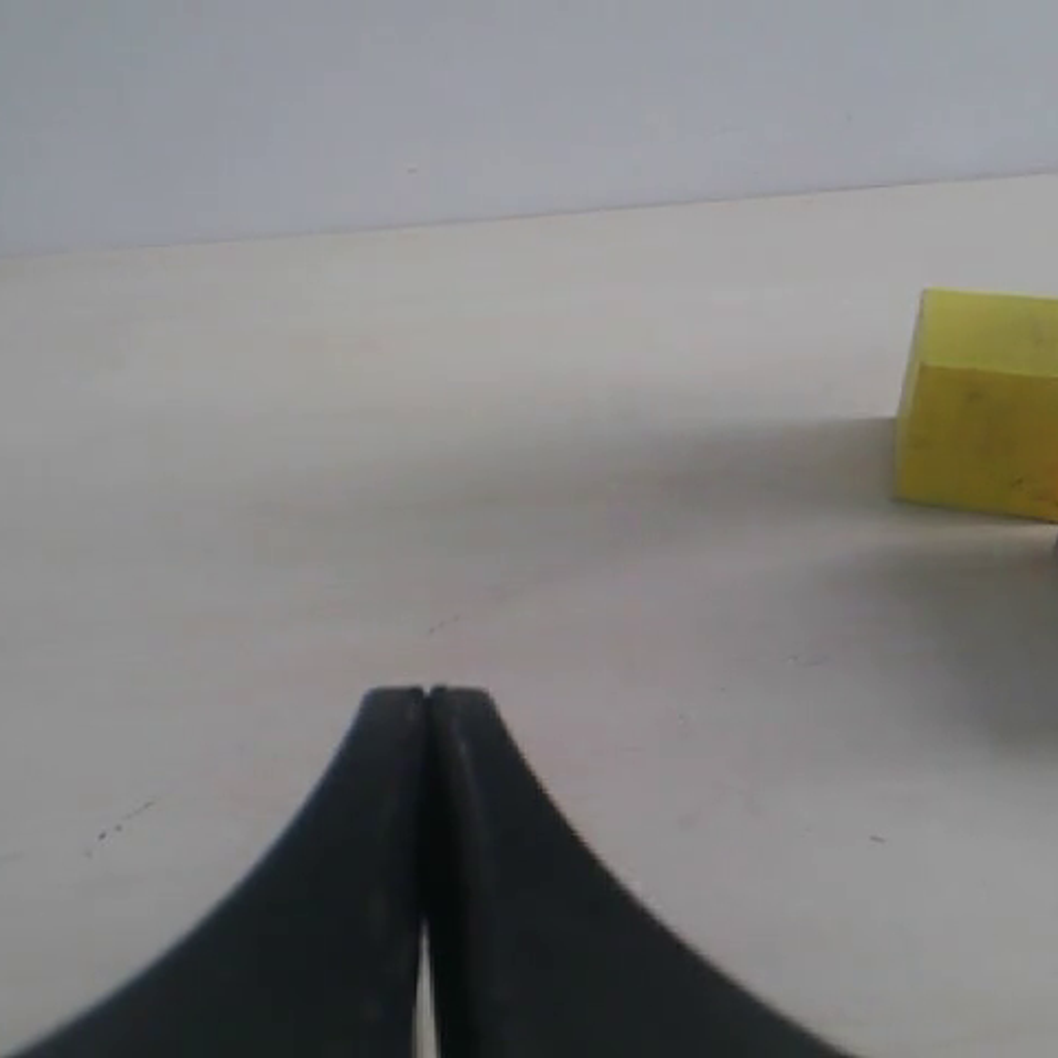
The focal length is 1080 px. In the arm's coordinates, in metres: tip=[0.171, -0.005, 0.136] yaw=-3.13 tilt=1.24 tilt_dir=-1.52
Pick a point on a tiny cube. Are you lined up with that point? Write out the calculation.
Tiny cube: pixel (1010, 380)
Going straight down, the gripper lands: below the picture
Offset right in the picture ≈ 0.184 m
Offset up in the picture ≈ 0.235 m
Picture right, in the arm's axes = (cos(yaw), sin(yaw)) = (cos(-3.13), sin(-3.13)) = (-1.000, -0.012)
Picture up, in the arm's axes = (-sin(yaw), cos(yaw)) = (0.012, -1.000)
Move = offset right · picture right + offset up · picture up = 0.184 · (-1.000, -0.012) + 0.235 · (0.012, -1.000) = (-0.181, -0.237) m
Goal = tip + move = (0.171, -0.005) + (-0.181, -0.237) = (-0.010, -0.242) m
Length of the move = √((-0.181)² + (-0.237)²) = 0.298 m
Lined up (within 0.02 m)? 0.298 ≥ 0.02, so no
